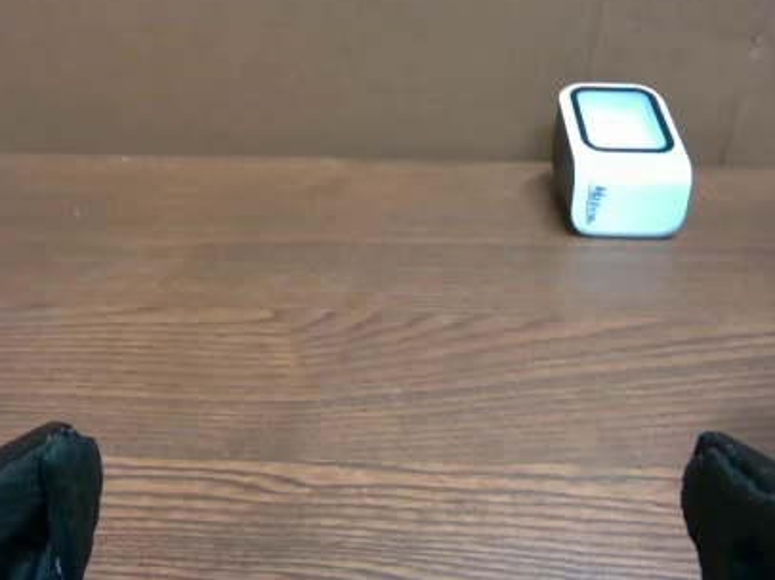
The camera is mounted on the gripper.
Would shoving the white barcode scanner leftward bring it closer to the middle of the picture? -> Yes.
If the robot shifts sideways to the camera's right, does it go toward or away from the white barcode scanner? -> Toward.
